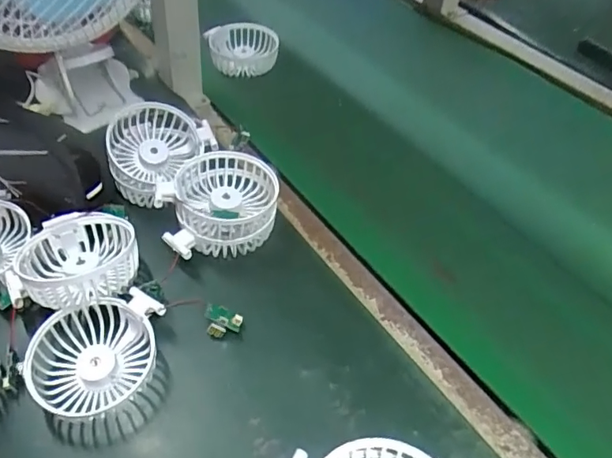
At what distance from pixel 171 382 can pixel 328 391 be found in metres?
0.119

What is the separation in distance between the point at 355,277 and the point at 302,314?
61 millimetres

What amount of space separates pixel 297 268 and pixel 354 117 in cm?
24.8

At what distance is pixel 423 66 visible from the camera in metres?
0.828

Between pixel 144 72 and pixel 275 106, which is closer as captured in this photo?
pixel 144 72

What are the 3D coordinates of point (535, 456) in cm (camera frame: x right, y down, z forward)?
(15.4, 15.5, 37.6)

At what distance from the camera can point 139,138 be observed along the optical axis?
1.573 ft

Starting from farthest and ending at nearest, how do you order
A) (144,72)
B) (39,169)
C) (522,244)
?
(144,72), (522,244), (39,169)

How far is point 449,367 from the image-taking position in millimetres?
410

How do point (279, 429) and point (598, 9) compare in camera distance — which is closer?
point (279, 429)

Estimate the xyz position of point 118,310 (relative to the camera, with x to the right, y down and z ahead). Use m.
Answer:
(-0.145, 0.063, 0.384)

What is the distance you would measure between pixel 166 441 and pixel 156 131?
0.290m

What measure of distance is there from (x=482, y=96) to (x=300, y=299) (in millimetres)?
443

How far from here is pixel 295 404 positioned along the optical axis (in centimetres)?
37.7

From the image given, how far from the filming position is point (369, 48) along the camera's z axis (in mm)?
867

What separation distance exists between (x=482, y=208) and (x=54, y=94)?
19.91 inches

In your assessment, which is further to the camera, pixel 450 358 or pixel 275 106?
pixel 275 106

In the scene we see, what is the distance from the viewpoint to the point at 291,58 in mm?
652

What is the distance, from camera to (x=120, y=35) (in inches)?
26.79

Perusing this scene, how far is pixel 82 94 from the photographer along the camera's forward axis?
1.921 feet

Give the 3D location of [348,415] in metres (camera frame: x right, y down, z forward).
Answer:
(0.029, 0.133, 0.376)

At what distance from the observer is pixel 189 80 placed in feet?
2.044

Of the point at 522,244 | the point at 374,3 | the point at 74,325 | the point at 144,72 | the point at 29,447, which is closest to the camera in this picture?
the point at 29,447
